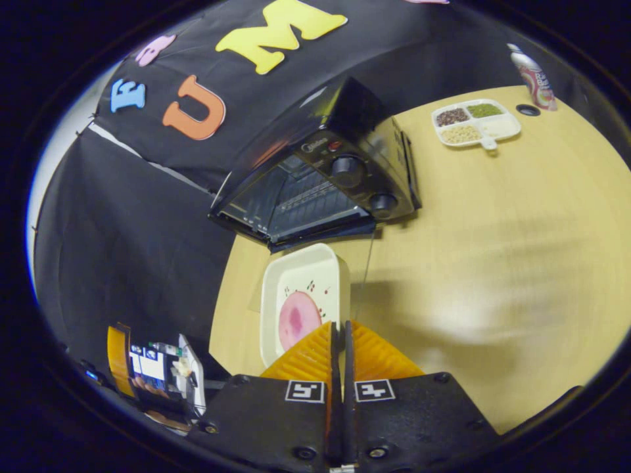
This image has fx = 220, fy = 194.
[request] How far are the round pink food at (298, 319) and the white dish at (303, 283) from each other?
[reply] ~1.6 in
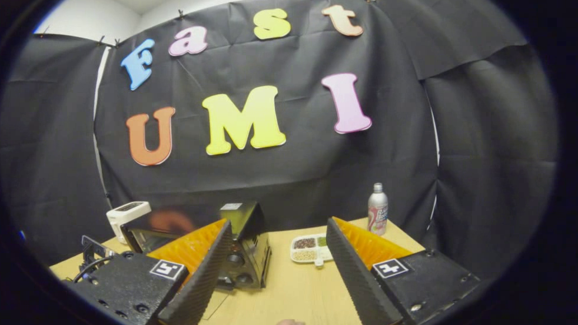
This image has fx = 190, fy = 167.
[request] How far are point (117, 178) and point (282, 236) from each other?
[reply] ~38.9 in
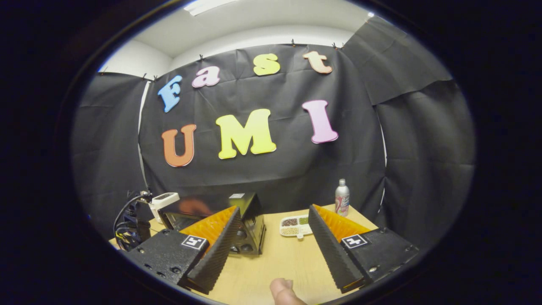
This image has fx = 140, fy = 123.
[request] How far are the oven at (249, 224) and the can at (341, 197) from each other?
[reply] ~14.9 in
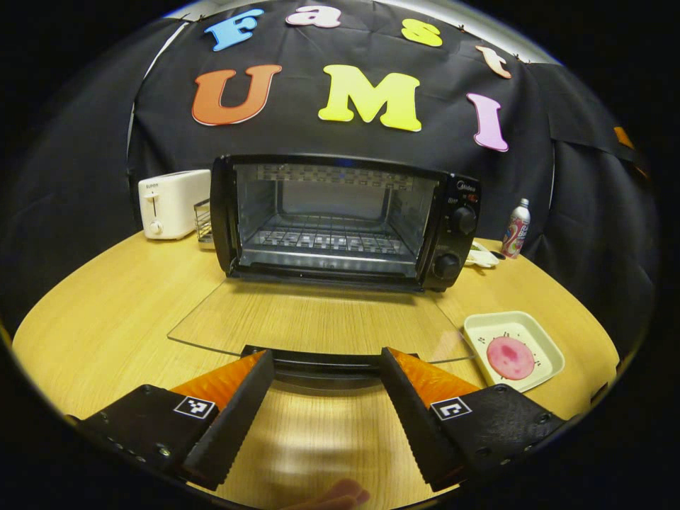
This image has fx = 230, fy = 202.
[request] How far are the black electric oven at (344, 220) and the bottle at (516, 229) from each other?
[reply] ~17.6 in
